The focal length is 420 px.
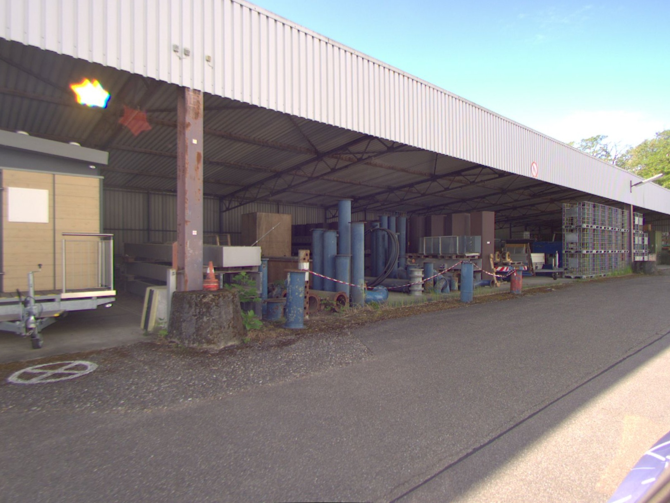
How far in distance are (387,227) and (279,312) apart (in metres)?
7.26

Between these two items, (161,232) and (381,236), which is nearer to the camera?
(381,236)

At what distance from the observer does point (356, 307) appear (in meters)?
9.07

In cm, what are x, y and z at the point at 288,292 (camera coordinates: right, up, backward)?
(-81, -69, -725)

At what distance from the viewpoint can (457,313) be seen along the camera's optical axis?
8978 millimetres

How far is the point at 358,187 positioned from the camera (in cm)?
2329

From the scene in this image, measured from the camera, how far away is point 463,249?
14428 mm

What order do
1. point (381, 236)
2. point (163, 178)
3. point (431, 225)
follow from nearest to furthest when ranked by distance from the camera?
point (381, 236), point (431, 225), point (163, 178)

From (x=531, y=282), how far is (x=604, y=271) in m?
7.30

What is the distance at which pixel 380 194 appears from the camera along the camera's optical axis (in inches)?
1013

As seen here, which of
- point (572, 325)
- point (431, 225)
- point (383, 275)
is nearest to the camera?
point (572, 325)

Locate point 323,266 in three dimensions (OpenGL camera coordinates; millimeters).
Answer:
(-277, -342, -10083)

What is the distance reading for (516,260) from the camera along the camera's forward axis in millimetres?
16587

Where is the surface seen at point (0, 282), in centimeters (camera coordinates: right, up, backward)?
(-545, -49, -665)

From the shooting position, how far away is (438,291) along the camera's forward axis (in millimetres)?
12243

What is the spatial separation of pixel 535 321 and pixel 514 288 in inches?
210

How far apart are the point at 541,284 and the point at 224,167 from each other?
517 inches

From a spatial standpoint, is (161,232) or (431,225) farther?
(161,232)

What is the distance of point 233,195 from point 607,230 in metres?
18.8

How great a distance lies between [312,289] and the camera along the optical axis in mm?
9666

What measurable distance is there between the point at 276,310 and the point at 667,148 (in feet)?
200

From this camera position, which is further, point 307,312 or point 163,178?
point 163,178

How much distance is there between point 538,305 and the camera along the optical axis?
10202 millimetres
